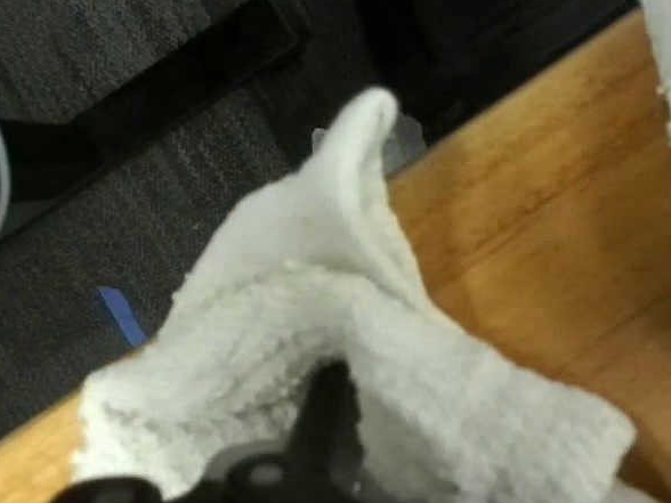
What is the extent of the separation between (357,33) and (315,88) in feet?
0.281

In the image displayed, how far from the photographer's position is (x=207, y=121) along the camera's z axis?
3.581 ft

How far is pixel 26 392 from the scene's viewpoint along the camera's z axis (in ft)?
3.860

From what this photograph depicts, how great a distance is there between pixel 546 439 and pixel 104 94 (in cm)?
105.8

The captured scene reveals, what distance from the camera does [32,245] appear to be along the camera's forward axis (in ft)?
3.755

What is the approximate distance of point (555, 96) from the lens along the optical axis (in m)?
0.152

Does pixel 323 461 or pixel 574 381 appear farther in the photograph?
pixel 574 381

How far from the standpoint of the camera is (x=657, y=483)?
16.2 centimetres

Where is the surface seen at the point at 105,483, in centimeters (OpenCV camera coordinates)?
(-2.9, 3.0, 11.0)

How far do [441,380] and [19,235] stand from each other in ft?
3.596

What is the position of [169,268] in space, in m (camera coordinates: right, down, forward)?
(-0.214, 0.023, 1.128)

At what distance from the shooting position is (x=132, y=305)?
114.2cm

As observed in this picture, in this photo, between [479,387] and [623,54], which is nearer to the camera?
[479,387]

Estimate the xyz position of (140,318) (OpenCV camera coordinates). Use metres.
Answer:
(-0.254, 0.090, 1.143)

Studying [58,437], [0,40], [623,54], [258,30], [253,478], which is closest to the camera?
[253,478]

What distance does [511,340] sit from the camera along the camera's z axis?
0.523 feet

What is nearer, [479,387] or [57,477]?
[479,387]

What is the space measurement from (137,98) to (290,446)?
977mm

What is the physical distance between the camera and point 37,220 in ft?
3.721

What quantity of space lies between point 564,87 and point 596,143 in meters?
0.012

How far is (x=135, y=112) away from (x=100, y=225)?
6.60 inches

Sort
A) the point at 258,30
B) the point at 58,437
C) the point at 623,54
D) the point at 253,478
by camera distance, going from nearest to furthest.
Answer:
the point at 253,478 → the point at 623,54 → the point at 58,437 → the point at 258,30

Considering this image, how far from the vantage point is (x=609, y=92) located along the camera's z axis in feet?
0.492
